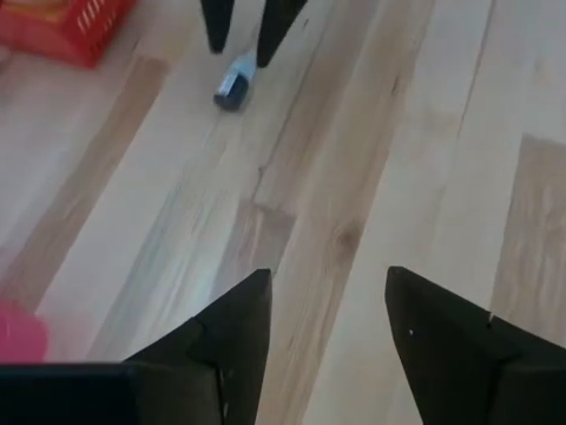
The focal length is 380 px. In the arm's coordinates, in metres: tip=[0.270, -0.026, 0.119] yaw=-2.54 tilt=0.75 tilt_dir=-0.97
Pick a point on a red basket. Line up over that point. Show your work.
Red basket: pixel (72, 40)
Going straight down, the gripper lands at: (316, 333)
Error right in the image ≈ -0.165 m
Error up in the image ≈ 0.189 m
Image right, in the arm's axes = (cos(yaw), sin(yaw)) = (cos(-2.54), sin(-2.54)) = (-0.824, -0.566)
Image up, in the arm's axes = (-sin(yaw), cos(yaw)) = (0.566, -0.824)
Move = error right × image right + error up × image up = -0.165 × (-0.824, -0.566) + 0.189 × (0.566, -0.824) = (0.243, -0.062) m
Target = tip + move = (0.270, -0.026) + (0.243, -0.062) = (0.513, -0.088) m
Length of the move = √(0.243² + (-0.062)²) = 0.251 m
Lined up already (within 0.02 m)? 0.251 ≥ 0.02, so no
